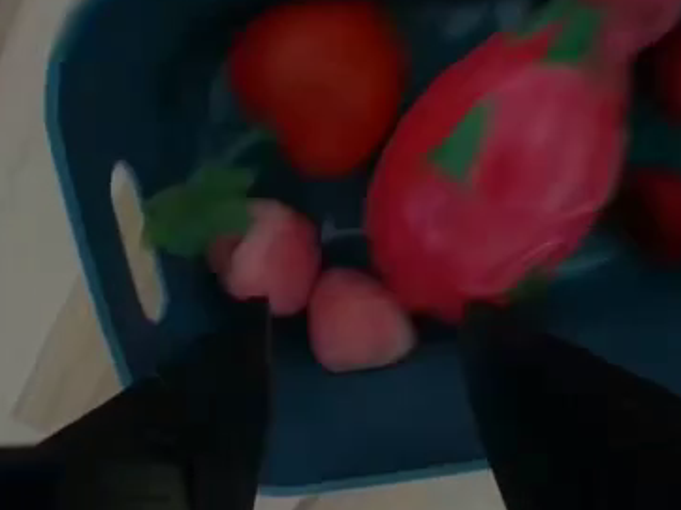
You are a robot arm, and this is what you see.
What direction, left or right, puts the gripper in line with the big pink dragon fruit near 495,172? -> Right.
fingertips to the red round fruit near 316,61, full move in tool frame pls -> 0.9 cm to the left, 4.4 cm up, 3.2 cm forward.
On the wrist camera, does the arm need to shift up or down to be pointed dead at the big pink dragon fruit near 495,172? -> Up.
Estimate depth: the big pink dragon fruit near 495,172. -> Approx. 11.6 cm.
